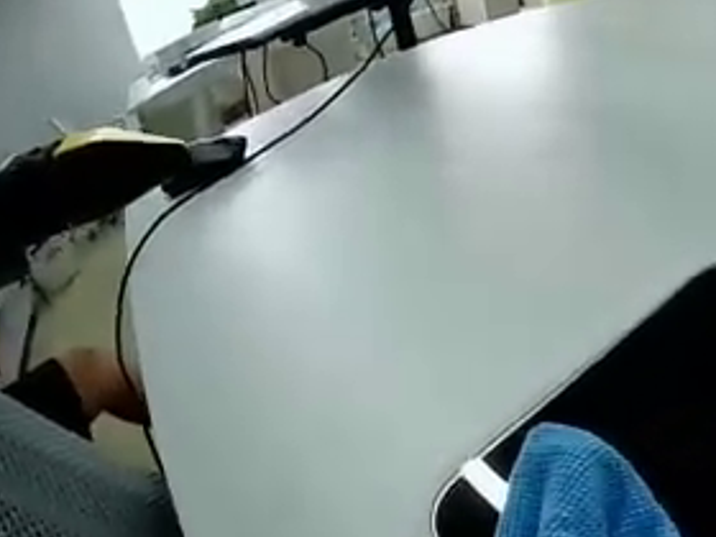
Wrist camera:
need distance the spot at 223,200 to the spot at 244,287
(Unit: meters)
About 0.162 m.

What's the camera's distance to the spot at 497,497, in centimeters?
About 14.0 cm.

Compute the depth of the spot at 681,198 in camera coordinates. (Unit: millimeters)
About 229 mm.

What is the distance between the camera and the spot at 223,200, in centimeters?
About 44.6 cm.

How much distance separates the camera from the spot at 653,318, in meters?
About 0.169 m.

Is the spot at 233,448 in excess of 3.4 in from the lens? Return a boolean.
True

